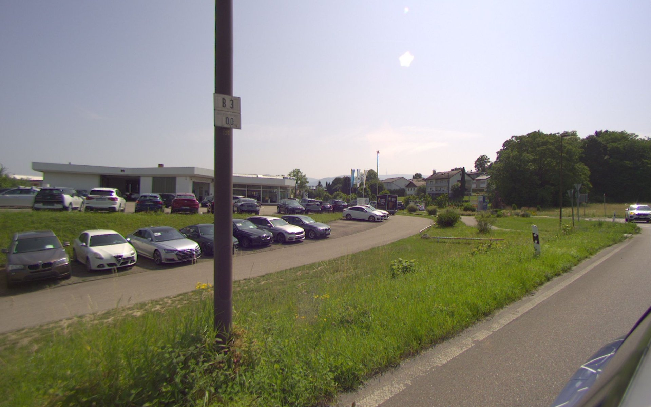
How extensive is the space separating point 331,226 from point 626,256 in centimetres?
2081

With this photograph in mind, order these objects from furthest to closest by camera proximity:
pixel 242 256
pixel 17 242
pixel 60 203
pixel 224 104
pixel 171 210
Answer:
pixel 171 210, pixel 60 203, pixel 242 256, pixel 17 242, pixel 224 104

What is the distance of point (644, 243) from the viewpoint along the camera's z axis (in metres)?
13.5

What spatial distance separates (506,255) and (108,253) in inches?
580

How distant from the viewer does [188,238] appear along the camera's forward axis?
16.7m

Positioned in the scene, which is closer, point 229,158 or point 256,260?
point 229,158

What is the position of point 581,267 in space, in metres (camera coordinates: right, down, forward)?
(6.08, 1.47, 8.07)

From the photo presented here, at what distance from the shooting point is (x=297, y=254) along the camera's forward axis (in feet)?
58.1

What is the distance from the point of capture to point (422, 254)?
1656cm

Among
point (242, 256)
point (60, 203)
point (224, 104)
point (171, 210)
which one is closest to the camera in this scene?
point (224, 104)

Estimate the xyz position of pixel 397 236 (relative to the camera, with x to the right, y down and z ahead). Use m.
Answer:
(5.05, 2.20, 23.81)

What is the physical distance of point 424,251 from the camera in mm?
17109

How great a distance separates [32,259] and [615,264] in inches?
717

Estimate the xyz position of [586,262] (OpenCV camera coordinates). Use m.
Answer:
(6.76, 1.48, 8.83)

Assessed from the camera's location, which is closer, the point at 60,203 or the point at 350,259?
the point at 350,259

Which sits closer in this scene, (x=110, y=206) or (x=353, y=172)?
(x=110, y=206)

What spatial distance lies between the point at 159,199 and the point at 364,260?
628 inches

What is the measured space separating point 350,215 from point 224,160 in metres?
33.2

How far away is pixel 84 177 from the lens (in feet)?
171

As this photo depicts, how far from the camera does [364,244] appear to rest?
2033cm

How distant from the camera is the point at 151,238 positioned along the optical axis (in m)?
16.2

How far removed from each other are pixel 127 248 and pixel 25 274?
11.4 feet

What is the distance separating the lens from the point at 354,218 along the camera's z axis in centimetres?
3627
